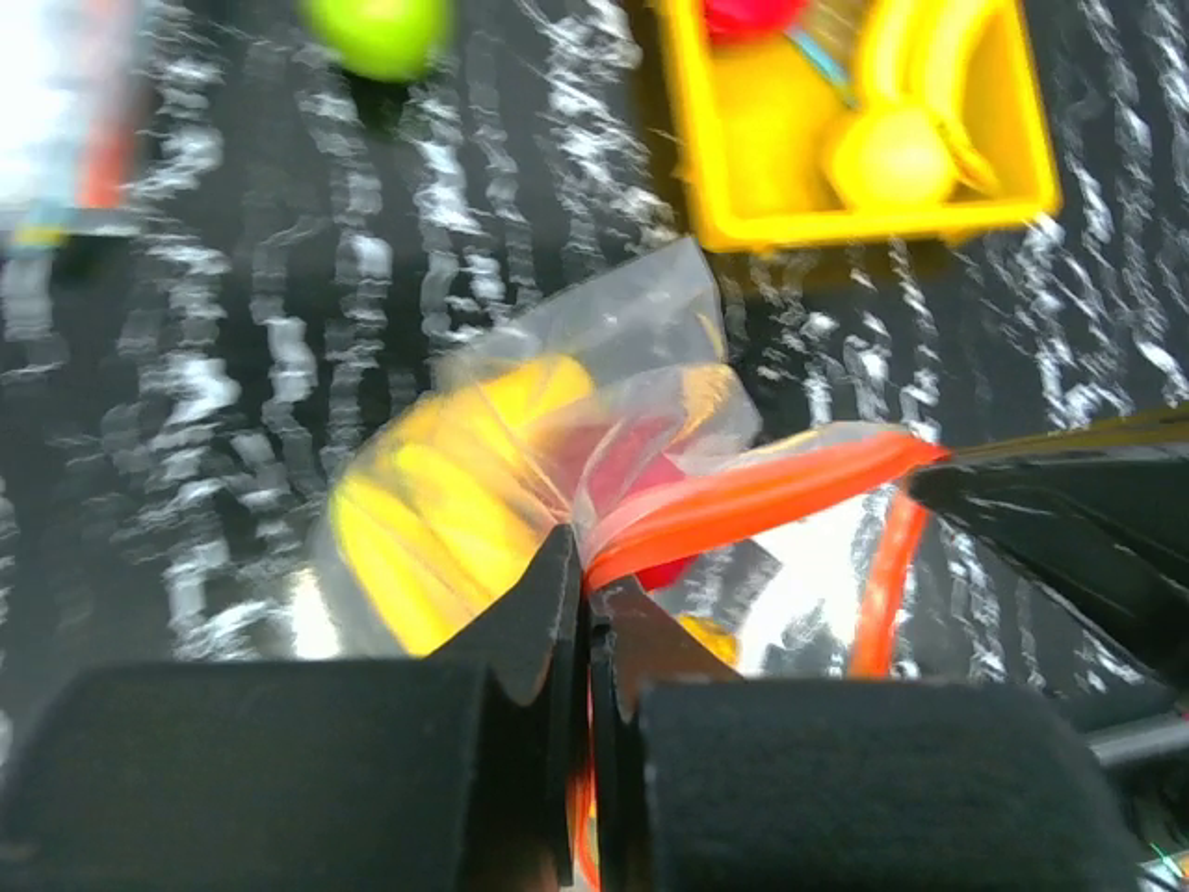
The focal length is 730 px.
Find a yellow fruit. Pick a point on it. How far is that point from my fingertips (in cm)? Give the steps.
Where the fingertips would meet: at (587, 547), depth ≈ 14.9 cm
Yellow fruit: at (885, 162), depth ≈ 45.7 cm
Ahead = object depth - fingertip depth = 45.7 - 14.9 = 30.8 cm
Right of the fingertips ≈ 18.5 cm
Down from the fingertips ≈ -20.4 cm
Total distance = √(ahead² + right² + down²) = √(30.8² + 18.5² + (-20.4)²) = 41.3 cm
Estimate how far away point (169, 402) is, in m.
0.429
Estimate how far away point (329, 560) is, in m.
0.435
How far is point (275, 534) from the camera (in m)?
0.432
